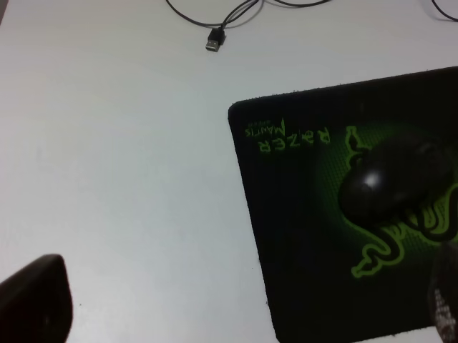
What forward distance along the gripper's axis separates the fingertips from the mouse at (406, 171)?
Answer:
231 millimeters.
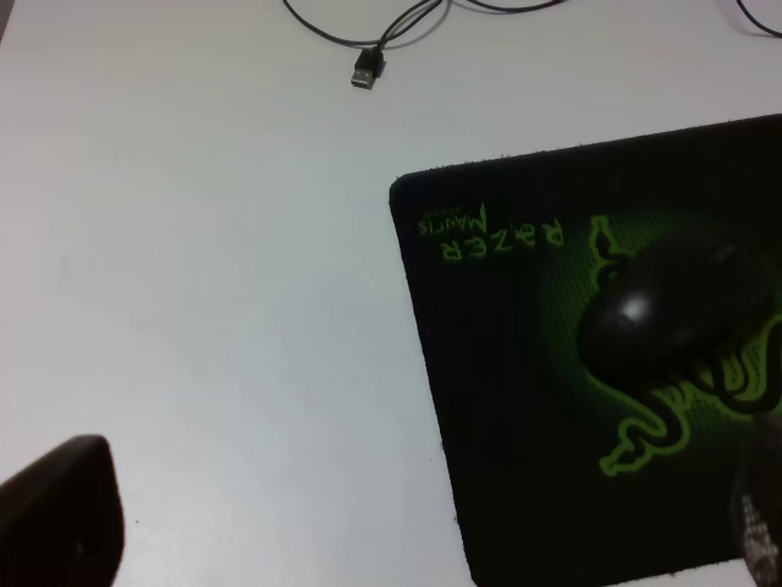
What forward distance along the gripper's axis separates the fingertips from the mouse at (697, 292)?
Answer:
232 millimeters.
